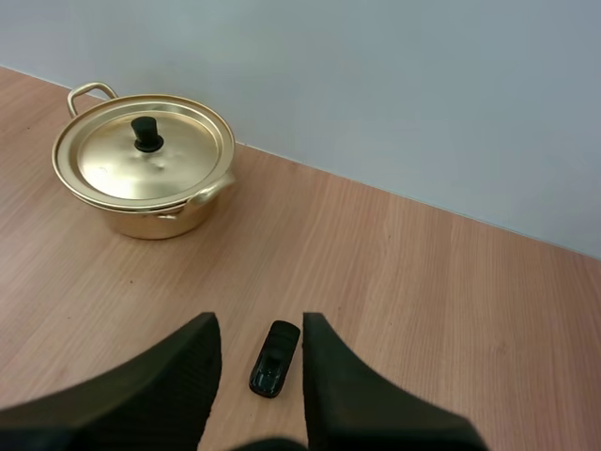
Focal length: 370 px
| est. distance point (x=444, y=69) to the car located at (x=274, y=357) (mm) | 306 |
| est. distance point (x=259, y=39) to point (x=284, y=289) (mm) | 261 |
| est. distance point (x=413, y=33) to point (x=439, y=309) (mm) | 268 |
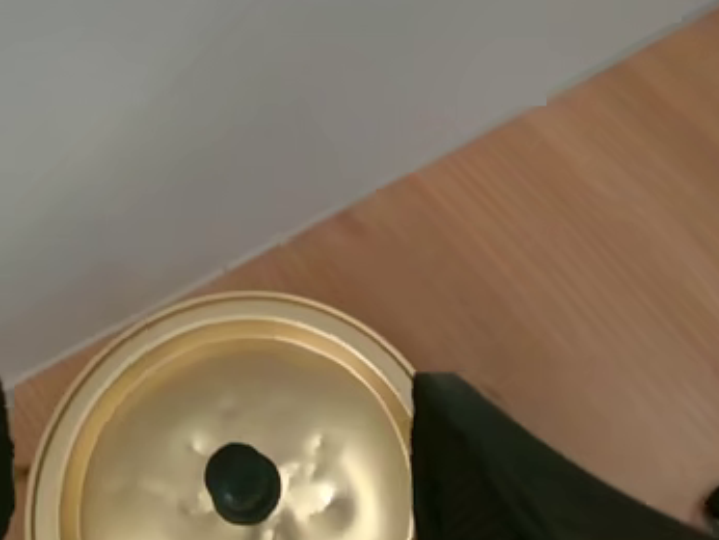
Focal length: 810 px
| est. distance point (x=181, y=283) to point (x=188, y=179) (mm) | 85 |
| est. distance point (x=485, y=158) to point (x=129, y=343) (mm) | 242 |
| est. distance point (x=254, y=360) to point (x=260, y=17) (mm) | 141 |
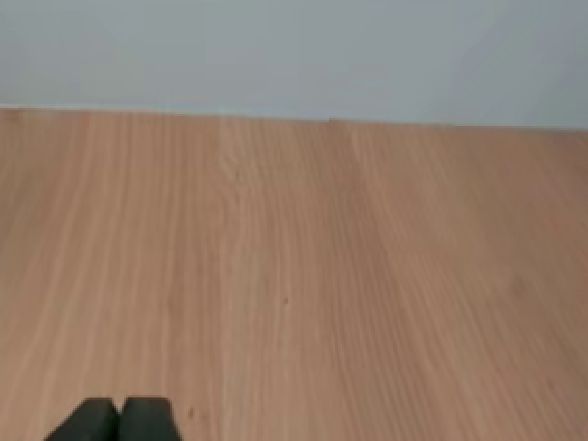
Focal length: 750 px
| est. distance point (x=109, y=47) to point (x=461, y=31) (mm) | 215 |
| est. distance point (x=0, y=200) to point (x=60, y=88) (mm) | 115 |
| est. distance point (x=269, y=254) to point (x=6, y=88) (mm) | 220 |
